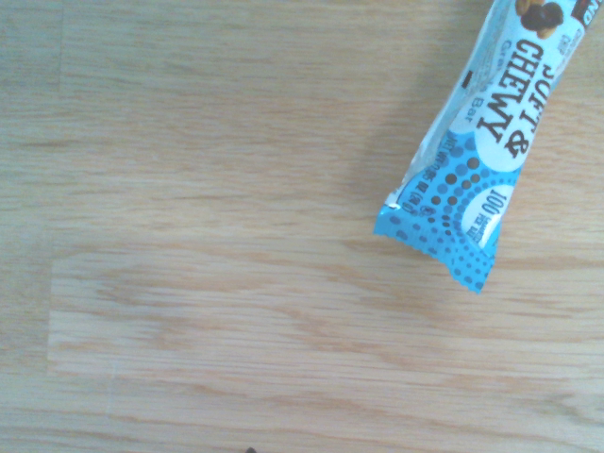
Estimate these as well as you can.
**depth of the surface at x=414, y=258
I need it in mm. No need to be exact.**
approximately 203 millimeters

**Looking at this photo, what's the depth of the surface at x=40, y=143, in mm? No need to be exact.**
approximately 209 millimeters

**Estimate the true distance between the surface at x=222, y=114 and the surface at x=414, y=258. I need it in mm. No need to be exact.**
approximately 85 millimeters

**How far is it from the surface at x=68, y=231 over to the surface at x=69, y=324, in mm? No need to be exact.**
approximately 33 millimeters

